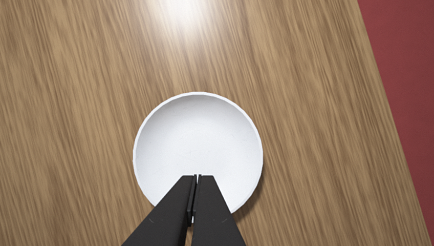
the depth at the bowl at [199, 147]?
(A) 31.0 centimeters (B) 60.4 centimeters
(A) 31.0 centimeters
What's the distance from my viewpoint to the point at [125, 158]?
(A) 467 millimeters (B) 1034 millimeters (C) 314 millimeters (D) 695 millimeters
(C) 314 millimeters
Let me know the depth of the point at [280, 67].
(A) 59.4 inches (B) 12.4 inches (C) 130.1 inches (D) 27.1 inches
(B) 12.4 inches
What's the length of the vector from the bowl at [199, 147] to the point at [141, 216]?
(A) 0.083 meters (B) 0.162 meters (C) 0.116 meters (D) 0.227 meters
(C) 0.116 meters
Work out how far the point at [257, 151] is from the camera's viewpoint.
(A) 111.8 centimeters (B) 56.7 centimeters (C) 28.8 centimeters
(C) 28.8 centimeters
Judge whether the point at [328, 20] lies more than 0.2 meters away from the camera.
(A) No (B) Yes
(B) Yes
